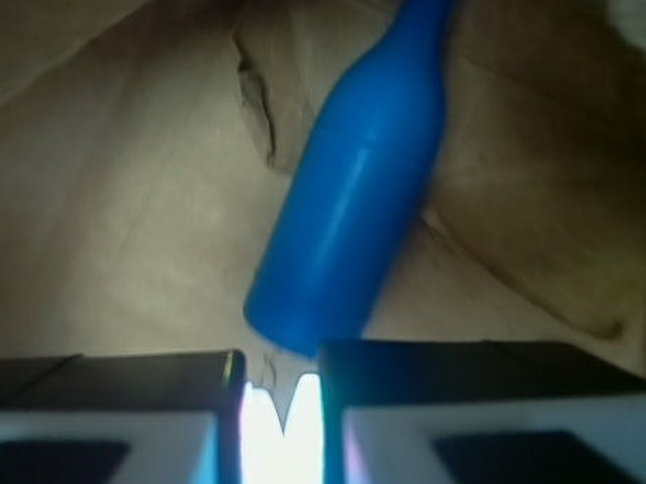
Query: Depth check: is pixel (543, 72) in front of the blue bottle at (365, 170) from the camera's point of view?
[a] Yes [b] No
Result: [b]
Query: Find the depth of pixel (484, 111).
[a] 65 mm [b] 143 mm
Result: [b]
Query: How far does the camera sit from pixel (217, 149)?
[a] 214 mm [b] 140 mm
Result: [b]
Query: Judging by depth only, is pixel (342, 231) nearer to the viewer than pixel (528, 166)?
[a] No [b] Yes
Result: [b]
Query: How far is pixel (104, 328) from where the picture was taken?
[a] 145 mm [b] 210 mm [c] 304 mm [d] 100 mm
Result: [a]
